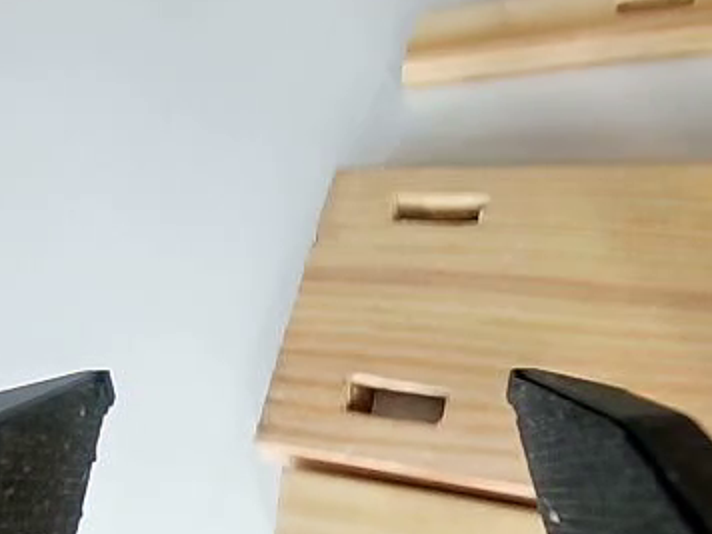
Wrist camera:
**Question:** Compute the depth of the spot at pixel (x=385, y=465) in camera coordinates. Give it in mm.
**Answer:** 201 millimeters

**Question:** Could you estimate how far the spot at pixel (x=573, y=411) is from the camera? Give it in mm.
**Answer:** 81 millimeters

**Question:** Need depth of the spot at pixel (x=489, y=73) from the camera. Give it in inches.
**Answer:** 12.0 inches

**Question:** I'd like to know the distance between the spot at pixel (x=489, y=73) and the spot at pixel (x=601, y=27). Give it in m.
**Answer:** 0.047 meters

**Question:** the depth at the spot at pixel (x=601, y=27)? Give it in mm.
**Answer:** 288 millimeters

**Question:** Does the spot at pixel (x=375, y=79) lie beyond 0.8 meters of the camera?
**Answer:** No

